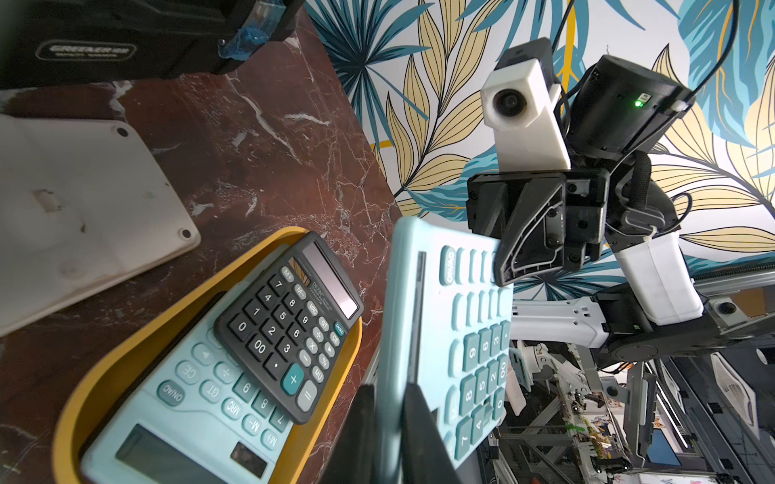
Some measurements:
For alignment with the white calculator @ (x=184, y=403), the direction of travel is left.
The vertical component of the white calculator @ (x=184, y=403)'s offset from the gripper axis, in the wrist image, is 0.087m down.
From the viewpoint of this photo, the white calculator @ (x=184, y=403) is 0.184m away.
